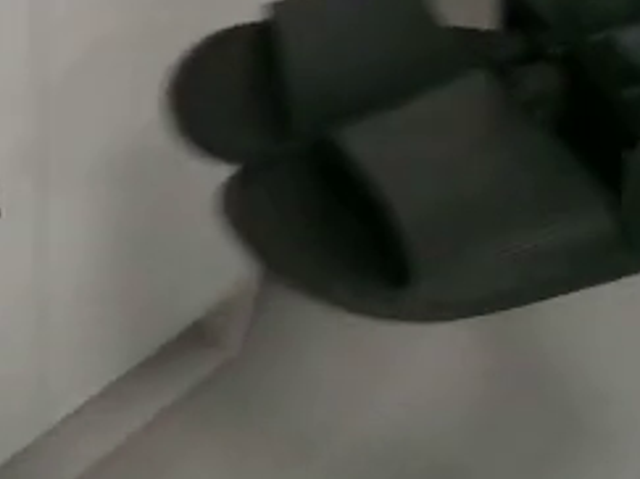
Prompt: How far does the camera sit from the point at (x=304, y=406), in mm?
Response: Roughly 704 millimeters.

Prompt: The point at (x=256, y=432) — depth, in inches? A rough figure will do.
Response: Around 27 inches.

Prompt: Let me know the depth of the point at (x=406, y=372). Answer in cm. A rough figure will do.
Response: Somewhere near 75 centimeters.

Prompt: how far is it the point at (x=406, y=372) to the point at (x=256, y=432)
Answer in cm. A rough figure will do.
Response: Best guess: 15 centimeters.

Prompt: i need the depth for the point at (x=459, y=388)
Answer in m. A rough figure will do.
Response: Its depth is about 0.78 meters.

